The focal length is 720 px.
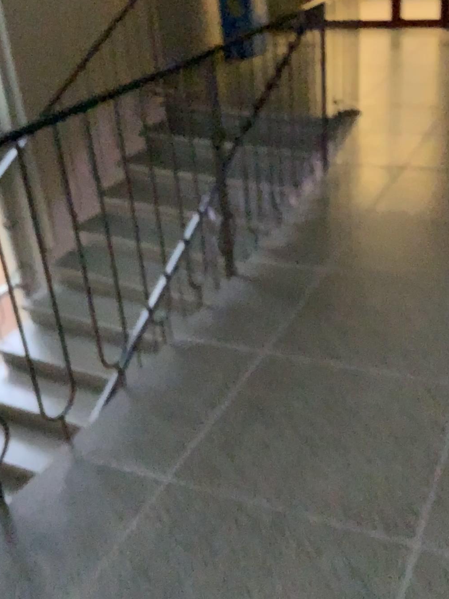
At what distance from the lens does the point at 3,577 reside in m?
1.75

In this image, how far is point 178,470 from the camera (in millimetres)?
2038

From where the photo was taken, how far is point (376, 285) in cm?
289

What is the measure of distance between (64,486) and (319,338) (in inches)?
40.3

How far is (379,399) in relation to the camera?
2.23 meters

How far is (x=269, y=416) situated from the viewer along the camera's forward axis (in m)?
2.22

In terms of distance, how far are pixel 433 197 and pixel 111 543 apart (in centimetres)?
256

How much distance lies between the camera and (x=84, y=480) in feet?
6.75

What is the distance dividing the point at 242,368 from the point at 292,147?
6.39 feet

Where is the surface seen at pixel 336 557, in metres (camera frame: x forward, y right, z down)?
(1.70, 0.26, 0.61)

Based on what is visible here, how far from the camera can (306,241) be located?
333 centimetres

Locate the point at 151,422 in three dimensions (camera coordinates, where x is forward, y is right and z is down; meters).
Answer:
(2.25, -0.22, 0.38)

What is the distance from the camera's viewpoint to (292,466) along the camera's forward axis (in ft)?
6.57

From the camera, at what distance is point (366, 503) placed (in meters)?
1.84

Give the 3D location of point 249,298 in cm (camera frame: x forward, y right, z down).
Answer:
(288, 10, 0)
